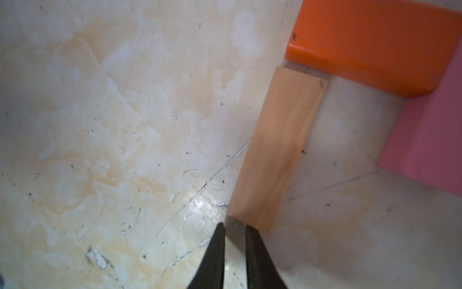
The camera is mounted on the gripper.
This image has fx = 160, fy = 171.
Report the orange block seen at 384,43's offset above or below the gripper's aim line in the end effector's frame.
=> up: 92 mm
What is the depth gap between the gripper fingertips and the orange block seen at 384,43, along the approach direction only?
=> 15 mm
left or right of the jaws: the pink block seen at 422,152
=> right
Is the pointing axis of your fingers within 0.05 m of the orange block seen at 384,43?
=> no
